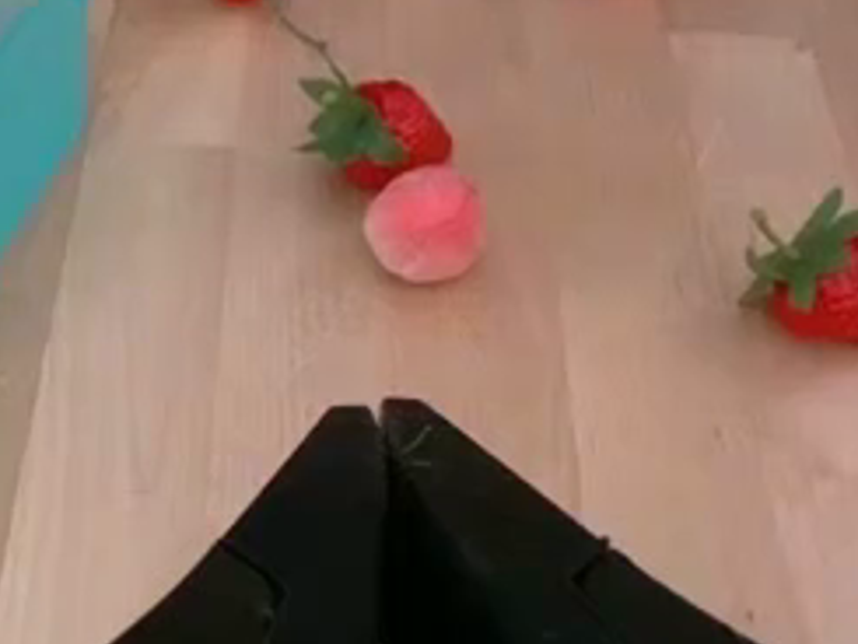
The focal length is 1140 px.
If the pink berry seen at x=421, y=215 and the strawberry seen at x=828, y=281 were swept rightward together in the camera's view, which of the strawberry seen at x=828, y=281 or the pink berry seen at x=421, y=215 would be at the back, liable to be bumped from behind?
the pink berry
Shove the pink berry seen at x=421, y=215 away from the strawberry seen at x=828, y=281: does it go left or right in this picture?
left
